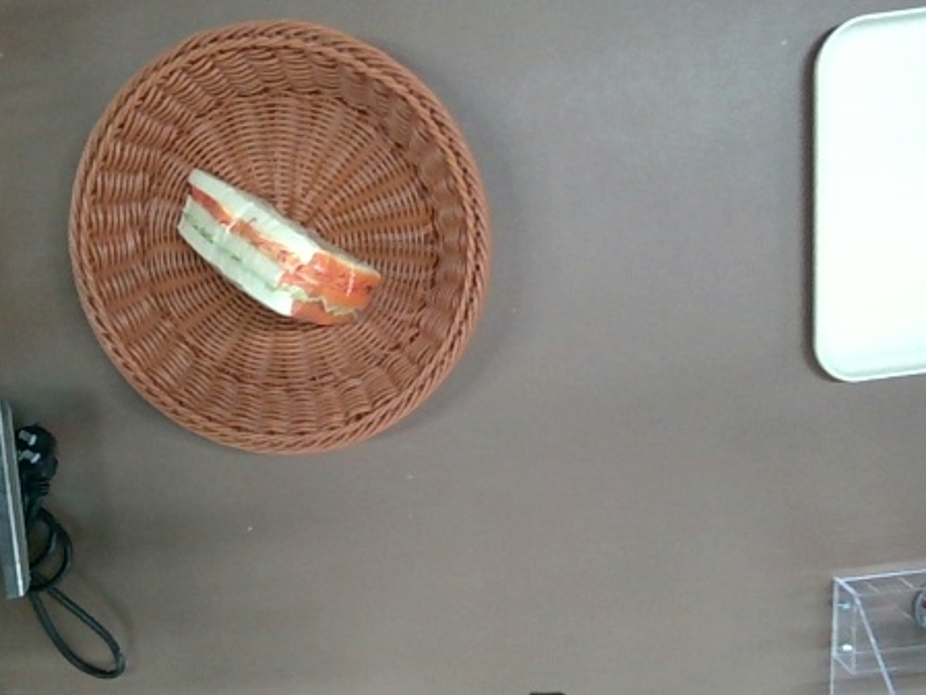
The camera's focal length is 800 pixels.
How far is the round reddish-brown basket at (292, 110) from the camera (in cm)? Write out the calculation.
Actual size ~ 29.2 cm
Opposite edges: (280, 23), (280, 451)
Apparent size = 451 - 23 = 428 px
Distance from the camera = focal length * actual size / apparent size = 800 * 29.2 / 428 = 54.6 cm
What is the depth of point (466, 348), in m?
0.633
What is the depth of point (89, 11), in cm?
56.8
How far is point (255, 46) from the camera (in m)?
0.528
